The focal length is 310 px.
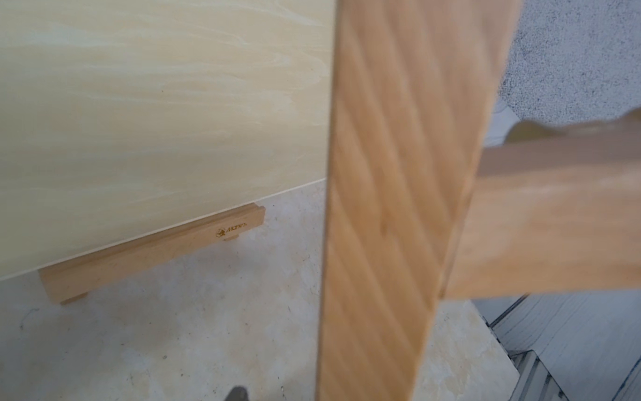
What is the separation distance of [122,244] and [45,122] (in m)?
0.116

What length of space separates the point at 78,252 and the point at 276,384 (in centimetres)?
20.4

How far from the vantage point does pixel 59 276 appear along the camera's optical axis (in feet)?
0.672

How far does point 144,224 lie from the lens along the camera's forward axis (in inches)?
10.09

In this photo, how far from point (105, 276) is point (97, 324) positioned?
0.043 m

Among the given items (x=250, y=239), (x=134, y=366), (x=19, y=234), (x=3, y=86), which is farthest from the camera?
(x=250, y=239)

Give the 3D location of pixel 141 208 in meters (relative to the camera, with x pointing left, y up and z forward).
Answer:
(0.144, -0.007, 0.244)

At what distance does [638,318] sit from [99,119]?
721 millimetres

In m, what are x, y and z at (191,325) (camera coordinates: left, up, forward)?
(0.121, -0.110, 0.282)

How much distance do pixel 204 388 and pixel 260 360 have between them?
0.058 meters

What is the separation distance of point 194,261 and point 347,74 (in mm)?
313

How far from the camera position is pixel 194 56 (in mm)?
209

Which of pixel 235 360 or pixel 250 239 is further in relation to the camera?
pixel 250 239

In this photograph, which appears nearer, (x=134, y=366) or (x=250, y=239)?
(x=134, y=366)

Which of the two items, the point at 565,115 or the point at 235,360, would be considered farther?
the point at 565,115

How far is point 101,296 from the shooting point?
9.95 inches

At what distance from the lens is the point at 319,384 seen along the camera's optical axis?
0.193 ft

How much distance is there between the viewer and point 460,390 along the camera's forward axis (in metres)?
0.441

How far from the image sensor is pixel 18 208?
175mm

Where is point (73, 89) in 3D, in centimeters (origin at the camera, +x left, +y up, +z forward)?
(13.4, 5.6, 16.5)

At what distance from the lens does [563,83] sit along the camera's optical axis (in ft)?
1.681

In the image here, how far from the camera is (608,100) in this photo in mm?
480

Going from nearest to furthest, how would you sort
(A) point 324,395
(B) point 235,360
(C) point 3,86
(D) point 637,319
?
1. (A) point 324,395
2. (C) point 3,86
3. (B) point 235,360
4. (D) point 637,319
